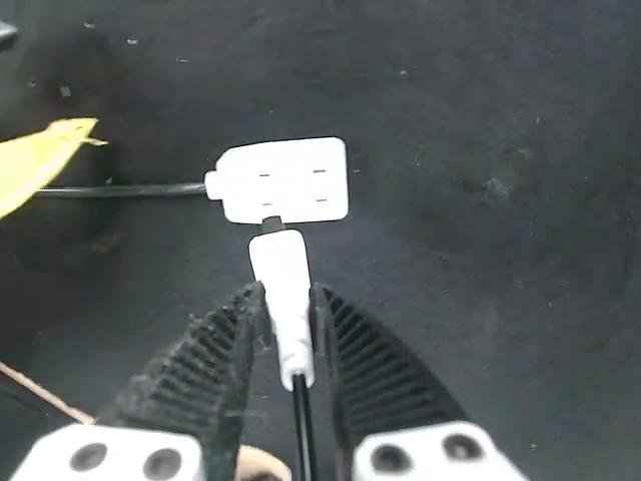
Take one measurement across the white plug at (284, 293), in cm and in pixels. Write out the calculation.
Real size ≈ 4.1 cm
Edges: (274, 233), (298, 374)
Size in the image = sqrt((298 - 274)^2 + (374 - 233)^2) = 143 px
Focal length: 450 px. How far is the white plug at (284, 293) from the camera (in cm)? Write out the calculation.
Depth = focal length * real size / size in the image = 450 * 4.1 / 143 = 12.9 cm
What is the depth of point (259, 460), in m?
0.270
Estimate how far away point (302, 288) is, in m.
0.131
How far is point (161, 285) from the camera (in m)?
0.219
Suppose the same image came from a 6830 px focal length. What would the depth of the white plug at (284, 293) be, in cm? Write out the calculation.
Depth = focal length * real size / size in the image = 6830 * 4.1 / 143 = 195.8 cm
